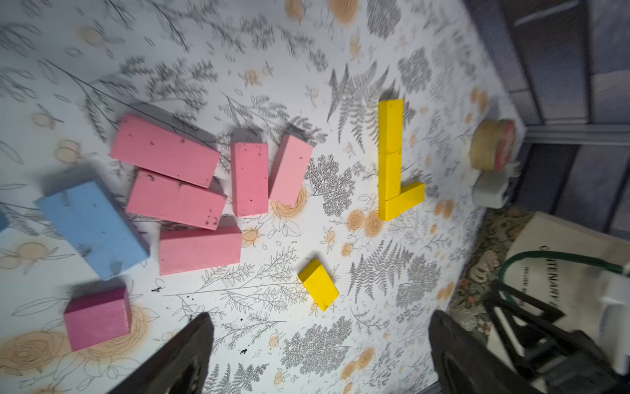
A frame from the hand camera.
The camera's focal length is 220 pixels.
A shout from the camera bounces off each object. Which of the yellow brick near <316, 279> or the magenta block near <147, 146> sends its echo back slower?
The yellow brick
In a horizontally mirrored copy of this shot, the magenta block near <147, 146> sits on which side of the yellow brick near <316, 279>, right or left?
Right
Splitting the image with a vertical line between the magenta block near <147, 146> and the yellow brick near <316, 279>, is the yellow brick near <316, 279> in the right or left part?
Right
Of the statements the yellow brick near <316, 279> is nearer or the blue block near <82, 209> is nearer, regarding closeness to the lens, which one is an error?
The yellow brick is nearer
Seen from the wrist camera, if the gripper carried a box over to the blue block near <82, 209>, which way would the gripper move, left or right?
Left
